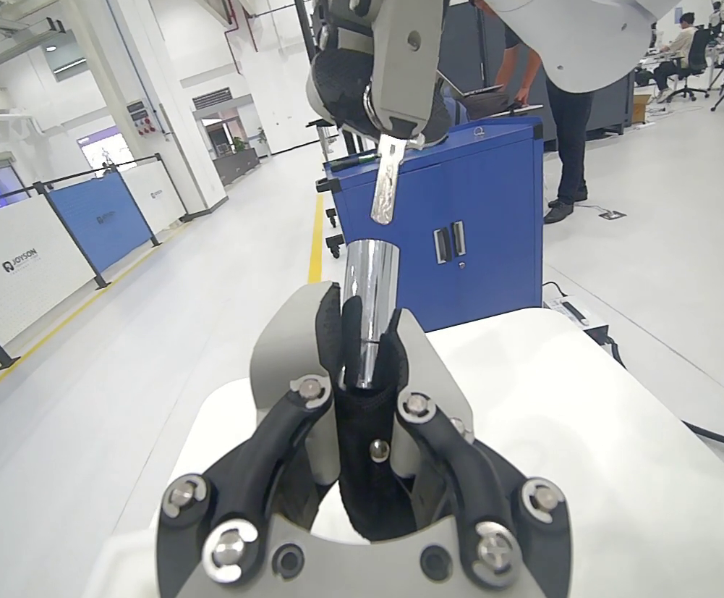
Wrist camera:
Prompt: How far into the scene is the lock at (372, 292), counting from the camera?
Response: 12 cm

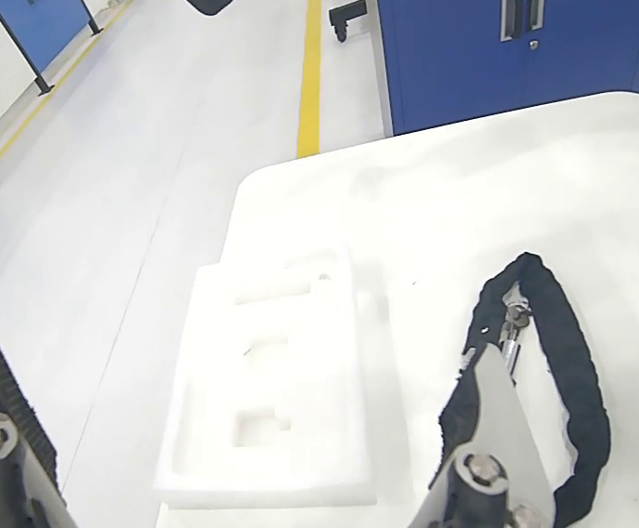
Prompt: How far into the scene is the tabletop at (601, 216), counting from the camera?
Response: 55 cm

